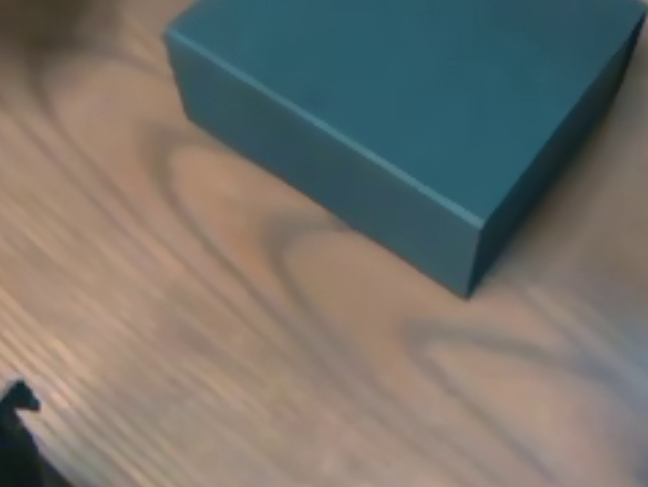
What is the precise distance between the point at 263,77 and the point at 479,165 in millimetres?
119

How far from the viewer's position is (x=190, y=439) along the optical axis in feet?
1.494

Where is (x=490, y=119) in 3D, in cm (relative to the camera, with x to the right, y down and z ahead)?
(8.5, -6.3, 43.8)

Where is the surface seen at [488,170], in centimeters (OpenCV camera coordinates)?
(8.0, -3.5, 42.4)

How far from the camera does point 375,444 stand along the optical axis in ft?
1.471

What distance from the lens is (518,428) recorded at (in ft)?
1.471

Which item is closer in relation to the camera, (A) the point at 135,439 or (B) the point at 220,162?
(A) the point at 135,439

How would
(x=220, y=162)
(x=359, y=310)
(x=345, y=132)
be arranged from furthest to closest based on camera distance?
(x=220, y=162) > (x=359, y=310) > (x=345, y=132)

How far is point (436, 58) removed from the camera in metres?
0.458

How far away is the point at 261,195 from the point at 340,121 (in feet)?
0.317

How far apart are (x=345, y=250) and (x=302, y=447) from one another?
0.360 feet

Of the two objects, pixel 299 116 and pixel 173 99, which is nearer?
pixel 299 116

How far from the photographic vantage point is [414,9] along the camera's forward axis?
47.5 centimetres

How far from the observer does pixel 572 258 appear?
0.491 meters

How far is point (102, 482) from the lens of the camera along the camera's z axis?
448 mm

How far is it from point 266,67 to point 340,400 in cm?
17.3

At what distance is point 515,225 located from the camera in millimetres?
486

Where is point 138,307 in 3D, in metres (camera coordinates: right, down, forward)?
(-0.095, 0.032, 0.490)

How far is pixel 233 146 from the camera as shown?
52.4 centimetres

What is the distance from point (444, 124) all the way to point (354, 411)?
0.150 meters

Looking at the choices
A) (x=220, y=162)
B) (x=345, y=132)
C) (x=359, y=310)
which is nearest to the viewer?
(x=345, y=132)

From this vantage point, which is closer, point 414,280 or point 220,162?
point 414,280

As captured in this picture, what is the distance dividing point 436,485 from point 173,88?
0.935 feet
